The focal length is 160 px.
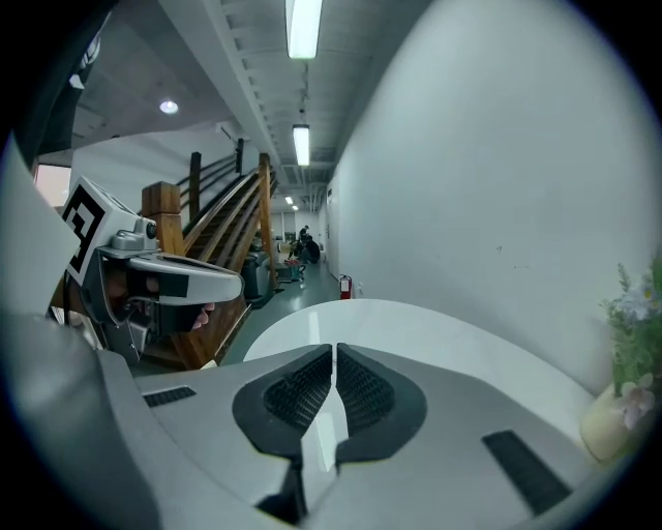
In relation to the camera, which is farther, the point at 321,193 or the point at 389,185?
the point at 321,193

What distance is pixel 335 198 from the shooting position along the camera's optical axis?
2880 mm

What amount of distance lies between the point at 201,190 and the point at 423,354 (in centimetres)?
407.6

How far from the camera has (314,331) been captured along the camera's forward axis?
39.7 cm

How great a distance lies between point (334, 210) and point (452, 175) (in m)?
2.73

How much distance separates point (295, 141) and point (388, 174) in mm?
1747

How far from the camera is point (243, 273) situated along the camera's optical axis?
188.6cm

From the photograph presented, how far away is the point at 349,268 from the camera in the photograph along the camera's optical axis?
216.0 cm

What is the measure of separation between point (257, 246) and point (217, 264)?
160.9 centimetres

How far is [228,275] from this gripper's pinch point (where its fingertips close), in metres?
0.11

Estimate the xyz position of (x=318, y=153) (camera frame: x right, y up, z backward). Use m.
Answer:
(-0.388, 2.456, -2.855)

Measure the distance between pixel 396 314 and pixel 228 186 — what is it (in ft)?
15.81

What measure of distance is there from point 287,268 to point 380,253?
7.966 ft

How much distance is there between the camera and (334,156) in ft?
9.34

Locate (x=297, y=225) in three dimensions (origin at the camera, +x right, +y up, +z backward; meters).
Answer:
(-1.195, 1.370, -4.620)

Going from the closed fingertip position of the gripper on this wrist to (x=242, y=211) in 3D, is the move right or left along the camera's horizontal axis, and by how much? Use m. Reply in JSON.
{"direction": "left", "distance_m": 1.225}

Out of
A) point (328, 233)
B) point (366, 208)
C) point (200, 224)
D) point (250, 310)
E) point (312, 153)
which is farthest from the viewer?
point (328, 233)

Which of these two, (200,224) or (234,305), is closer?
(200,224)

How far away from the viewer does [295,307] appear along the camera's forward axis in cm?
218.5

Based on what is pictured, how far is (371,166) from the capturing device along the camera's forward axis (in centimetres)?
114.2

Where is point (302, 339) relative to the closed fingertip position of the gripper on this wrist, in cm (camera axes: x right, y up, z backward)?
(-7.6, -11.7, -25.7)

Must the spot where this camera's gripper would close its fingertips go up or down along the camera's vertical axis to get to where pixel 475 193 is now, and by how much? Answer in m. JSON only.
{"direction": "up", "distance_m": 0.295}

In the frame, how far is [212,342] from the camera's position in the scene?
1.04 meters

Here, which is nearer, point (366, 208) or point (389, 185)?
point (389, 185)

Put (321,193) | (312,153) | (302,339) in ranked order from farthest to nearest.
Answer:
(321,193)
(312,153)
(302,339)

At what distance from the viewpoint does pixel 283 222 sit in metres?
4.54

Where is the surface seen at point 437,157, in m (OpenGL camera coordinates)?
(0.408, 0.455, -0.490)
